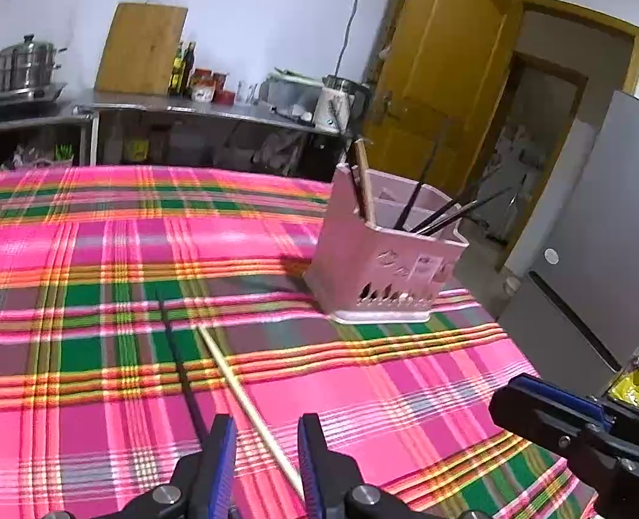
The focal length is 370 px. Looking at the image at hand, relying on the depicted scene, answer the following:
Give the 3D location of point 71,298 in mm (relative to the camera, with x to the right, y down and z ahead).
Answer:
(-225, 27, 278)

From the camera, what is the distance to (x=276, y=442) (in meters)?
0.23

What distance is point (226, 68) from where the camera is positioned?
1.53 metres

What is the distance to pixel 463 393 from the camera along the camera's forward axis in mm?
345

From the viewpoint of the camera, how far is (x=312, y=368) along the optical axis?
1.001 feet

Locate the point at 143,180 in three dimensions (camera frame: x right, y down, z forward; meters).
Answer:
(-0.289, -0.145, 0.559)

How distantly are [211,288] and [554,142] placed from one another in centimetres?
393.3

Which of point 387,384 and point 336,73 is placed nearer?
point 387,384

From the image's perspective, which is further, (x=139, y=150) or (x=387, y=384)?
(x=139, y=150)

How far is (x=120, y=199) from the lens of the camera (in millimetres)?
471

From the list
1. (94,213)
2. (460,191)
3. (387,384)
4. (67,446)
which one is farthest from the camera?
(460,191)

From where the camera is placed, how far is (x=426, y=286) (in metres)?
0.41

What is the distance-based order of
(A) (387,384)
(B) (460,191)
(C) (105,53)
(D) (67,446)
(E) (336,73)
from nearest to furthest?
(D) (67,446) → (A) (387,384) → (C) (105,53) → (E) (336,73) → (B) (460,191)

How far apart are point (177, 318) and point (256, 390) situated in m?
0.10

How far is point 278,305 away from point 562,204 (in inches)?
120.02

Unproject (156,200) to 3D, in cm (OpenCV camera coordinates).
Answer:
(-23.1, -9.3, 49.0)

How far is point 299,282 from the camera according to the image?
41.7cm

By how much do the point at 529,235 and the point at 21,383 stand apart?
11.046 ft

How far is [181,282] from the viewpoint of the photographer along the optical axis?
349 mm

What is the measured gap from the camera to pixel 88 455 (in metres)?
0.17

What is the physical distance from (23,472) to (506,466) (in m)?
0.39

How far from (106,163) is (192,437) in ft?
4.99

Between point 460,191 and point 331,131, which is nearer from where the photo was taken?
point 331,131
